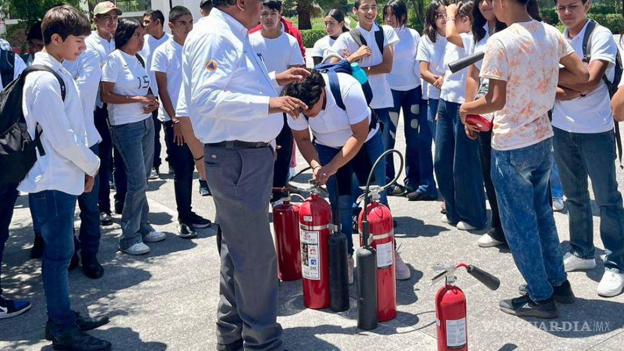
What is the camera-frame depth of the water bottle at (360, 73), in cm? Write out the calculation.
Edge pixels: (350, 63), (367, 82)
Actual size across the view ≈ 17.9 cm
Size in the image = √((367 - 350)² + (82 - 63)²) = 25 px
Focal length ≈ 720 px
Distance from the camera = focal length · actual size / size in the image = 720 · 17.9 / 25 = 515.5 cm
